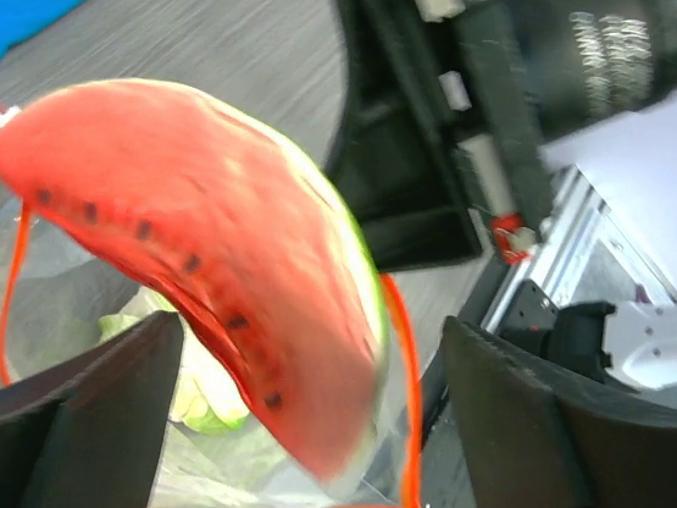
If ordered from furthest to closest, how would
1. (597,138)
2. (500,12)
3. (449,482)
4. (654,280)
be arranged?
(654,280), (597,138), (449,482), (500,12)

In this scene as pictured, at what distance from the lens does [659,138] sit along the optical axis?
61.6 centimetres

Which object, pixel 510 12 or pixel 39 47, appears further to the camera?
pixel 39 47

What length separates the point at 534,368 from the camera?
9.8 centimetres

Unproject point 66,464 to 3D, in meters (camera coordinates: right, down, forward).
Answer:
(-0.046, 0.036, 0.078)

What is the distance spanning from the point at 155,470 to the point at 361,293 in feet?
0.233

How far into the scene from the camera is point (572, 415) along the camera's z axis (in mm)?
75

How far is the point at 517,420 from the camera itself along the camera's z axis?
94mm

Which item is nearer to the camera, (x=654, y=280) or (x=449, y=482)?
(x=449, y=482)

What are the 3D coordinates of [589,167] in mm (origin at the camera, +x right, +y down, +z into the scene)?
(359, -123, 696)

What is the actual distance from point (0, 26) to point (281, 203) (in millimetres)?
377

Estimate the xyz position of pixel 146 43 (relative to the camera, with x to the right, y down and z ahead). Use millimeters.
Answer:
(-173, -191, 429)

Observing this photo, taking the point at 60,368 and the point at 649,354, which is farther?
the point at 649,354

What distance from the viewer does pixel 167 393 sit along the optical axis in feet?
0.432

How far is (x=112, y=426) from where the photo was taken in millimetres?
95

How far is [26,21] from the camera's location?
0.367 m

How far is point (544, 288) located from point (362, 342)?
551mm

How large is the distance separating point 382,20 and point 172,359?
10.8 centimetres

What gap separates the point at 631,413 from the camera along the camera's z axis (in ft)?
0.238

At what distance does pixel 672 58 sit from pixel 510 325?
1.530 ft

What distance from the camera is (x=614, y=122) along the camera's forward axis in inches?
24.96

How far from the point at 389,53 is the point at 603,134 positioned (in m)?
0.640

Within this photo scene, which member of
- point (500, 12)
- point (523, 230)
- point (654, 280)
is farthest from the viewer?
point (654, 280)
